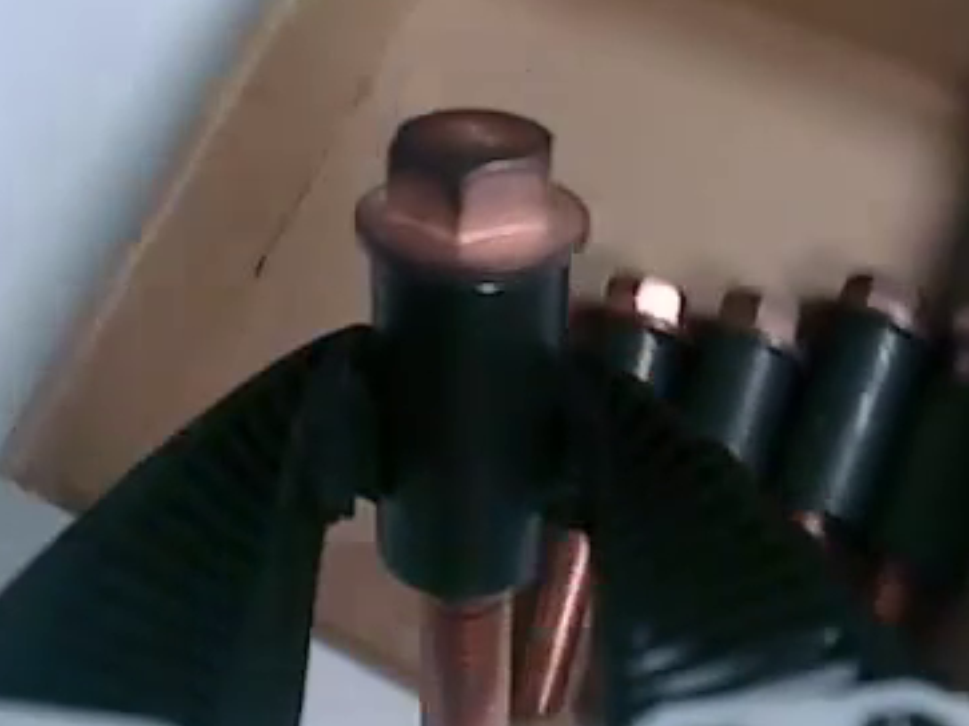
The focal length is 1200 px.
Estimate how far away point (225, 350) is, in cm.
24.8
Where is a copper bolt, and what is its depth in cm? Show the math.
Position in the image: (468, 633)
Opposite edges: (419, 691), (507, 693)
Size in pixels = √((507 − 419)² + (693 − 691)²) = 88 px
Real size ≈ 1.1 cm
Distance from the camera = focal length × real size / size in pixels = 1200 × 1.1 / 88 = 15.0 cm
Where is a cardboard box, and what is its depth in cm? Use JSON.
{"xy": [799, 68], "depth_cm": 26.9}
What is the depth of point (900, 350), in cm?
22.2
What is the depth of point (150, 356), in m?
0.221
